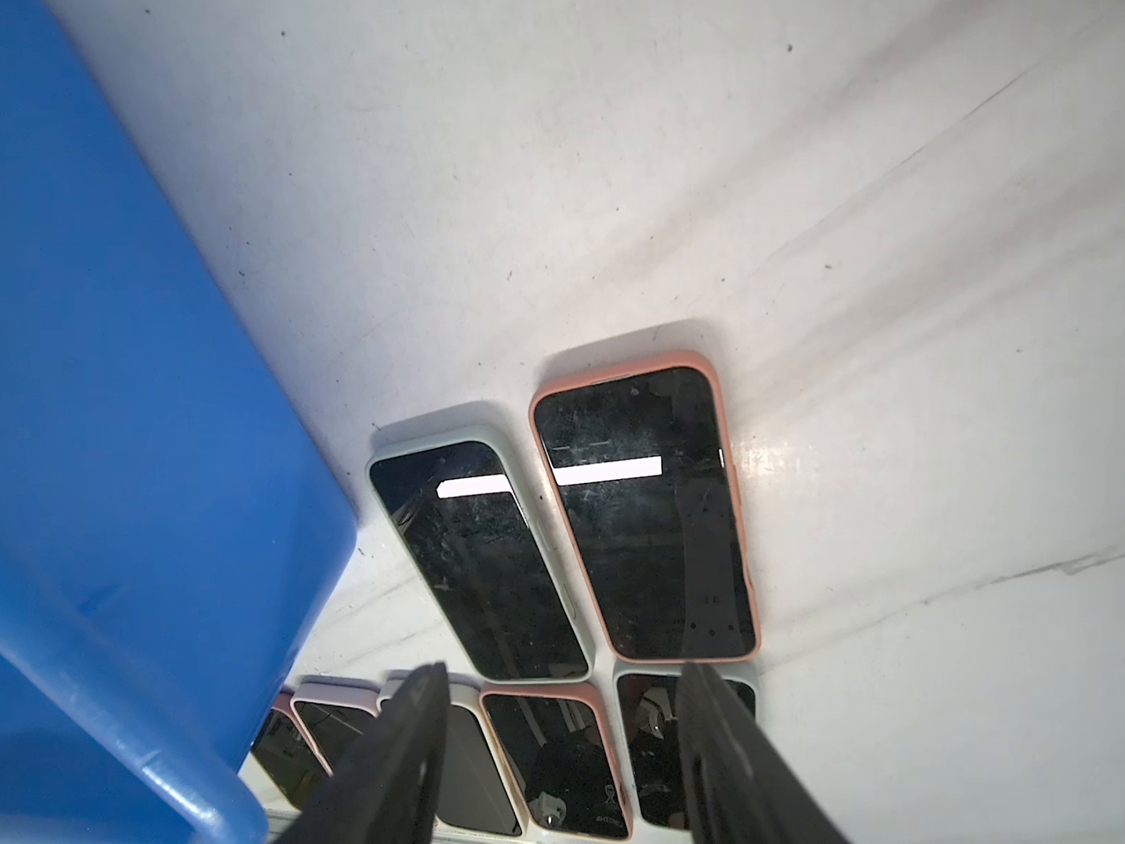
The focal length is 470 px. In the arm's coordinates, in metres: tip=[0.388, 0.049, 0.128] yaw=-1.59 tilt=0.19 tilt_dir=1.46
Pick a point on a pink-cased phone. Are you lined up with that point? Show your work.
Pink-cased phone: pixel (682, 357)
Going straight down, the gripper lands at: (618, 440)
Offset right in the picture ≈ 0.021 m
Offset up in the picture ≈ 0.033 m
Picture right, in the arm's axes = (cos(yaw), sin(yaw)) = (cos(-1.59), sin(-1.59)) = (-0.019, -1.000)
Picture up, in the arm's axes = (-sin(yaw), cos(yaw)) = (1.000, -0.019)
Move = offset right × picture right + offset up × picture up = 0.021 × (-0.019, -1.000) + 0.033 × (1.000, -0.019) = (0.033, -0.022) m
Target = tip + move = (0.388, 0.049) + (0.033, -0.022) = (0.421, 0.027) m
Distance to move = √(0.033² + (-0.022)²) = 0.040 m
Lined up (within 0.02 m)? 0.040 ≥ 0.02, so no
